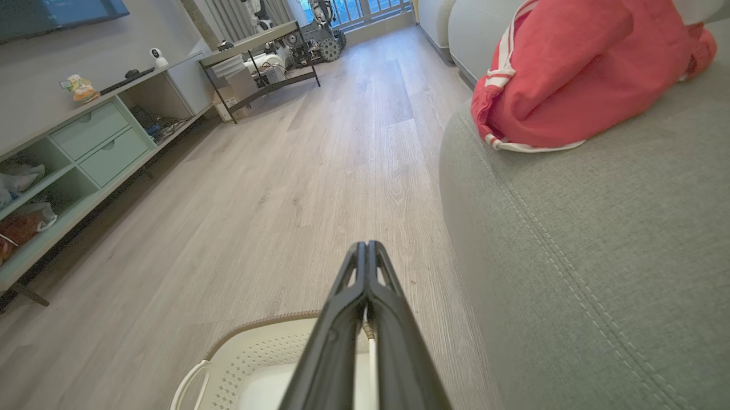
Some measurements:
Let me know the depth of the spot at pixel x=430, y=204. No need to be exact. 83cm
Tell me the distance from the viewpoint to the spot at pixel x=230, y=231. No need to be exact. 105cm
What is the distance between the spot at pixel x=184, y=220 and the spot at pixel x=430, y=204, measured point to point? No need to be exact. 107cm
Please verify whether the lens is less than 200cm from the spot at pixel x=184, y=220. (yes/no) Yes
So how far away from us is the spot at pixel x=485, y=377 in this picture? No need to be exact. 47cm
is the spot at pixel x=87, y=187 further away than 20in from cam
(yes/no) Yes
